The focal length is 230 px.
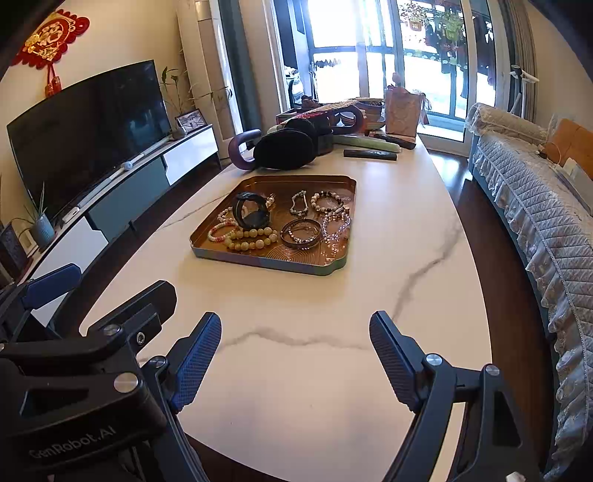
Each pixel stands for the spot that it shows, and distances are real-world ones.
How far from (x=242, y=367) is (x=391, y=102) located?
903 mm

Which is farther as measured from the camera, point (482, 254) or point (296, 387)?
point (482, 254)

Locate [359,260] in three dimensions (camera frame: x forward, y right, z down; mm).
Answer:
(299, 87, 11)

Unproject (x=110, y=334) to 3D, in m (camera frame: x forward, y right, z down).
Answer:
(0.052, -0.060, 0.027)

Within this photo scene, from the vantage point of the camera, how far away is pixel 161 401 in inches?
1.94

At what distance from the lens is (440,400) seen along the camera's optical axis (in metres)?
0.048

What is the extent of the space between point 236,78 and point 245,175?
1780mm

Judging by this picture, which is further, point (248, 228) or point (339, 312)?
point (248, 228)

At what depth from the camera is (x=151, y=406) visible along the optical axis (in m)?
0.039

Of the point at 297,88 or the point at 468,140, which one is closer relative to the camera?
the point at 468,140

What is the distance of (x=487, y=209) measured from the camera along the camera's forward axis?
0.971 metres

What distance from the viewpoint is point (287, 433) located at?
0.509ft

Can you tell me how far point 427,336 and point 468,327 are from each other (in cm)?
5.8

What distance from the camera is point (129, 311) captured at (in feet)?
0.229

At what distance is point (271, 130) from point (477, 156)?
4.435 feet

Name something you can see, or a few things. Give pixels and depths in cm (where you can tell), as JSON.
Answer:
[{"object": "yellow bead strand", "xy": [252, 239]}, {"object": "copper tray", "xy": [267, 261], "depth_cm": 29.9}, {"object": "dark upright bangle", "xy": [251, 211]}, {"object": "metal bangle", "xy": [301, 231]}]

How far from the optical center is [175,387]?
2.34 inches

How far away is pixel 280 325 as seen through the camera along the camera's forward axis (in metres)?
0.242
